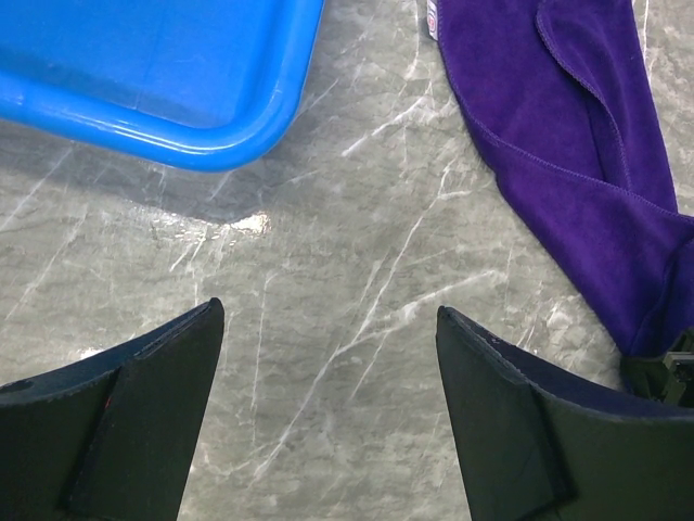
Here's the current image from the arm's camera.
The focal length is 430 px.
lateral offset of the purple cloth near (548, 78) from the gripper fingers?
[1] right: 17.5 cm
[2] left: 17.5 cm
[1] right: 17.5 cm
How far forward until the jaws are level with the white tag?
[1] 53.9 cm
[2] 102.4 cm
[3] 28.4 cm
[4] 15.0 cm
[3] 28.4 cm
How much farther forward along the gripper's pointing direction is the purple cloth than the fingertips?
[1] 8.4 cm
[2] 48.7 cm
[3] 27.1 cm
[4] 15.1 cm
[3] 27.1 cm
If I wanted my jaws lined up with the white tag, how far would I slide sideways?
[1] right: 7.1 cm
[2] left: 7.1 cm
[1] right: 7.1 cm
